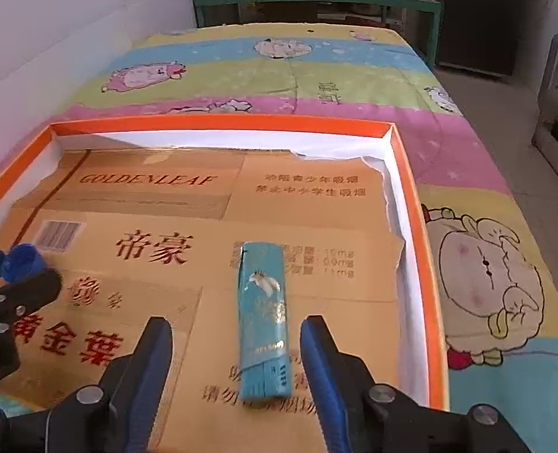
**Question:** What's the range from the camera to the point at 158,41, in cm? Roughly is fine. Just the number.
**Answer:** 58

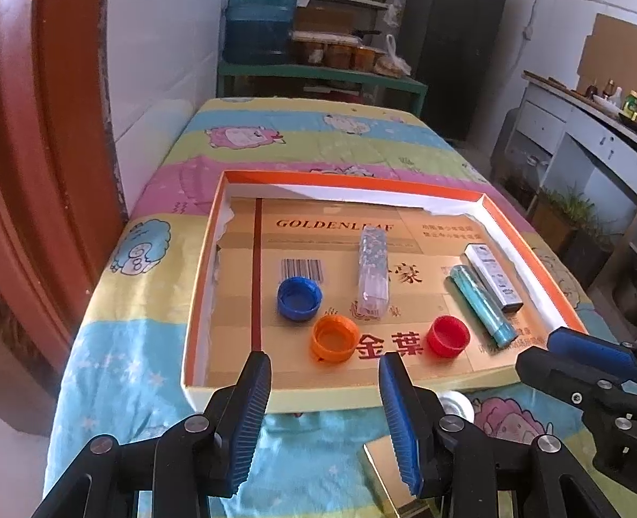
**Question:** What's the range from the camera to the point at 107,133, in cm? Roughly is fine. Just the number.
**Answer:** 23

